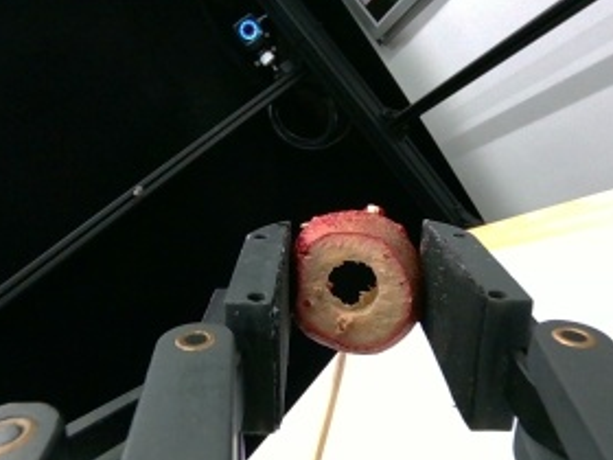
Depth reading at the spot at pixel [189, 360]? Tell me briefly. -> 64 mm or so.
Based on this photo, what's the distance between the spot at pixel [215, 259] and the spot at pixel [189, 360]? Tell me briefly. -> 1255 mm or so.
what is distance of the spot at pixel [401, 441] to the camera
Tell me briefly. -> The spot at pixel [401, 441] sits about 347 mm away.
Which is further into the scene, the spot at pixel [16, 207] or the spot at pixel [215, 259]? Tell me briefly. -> It would be the spot at pixel [215, 259].
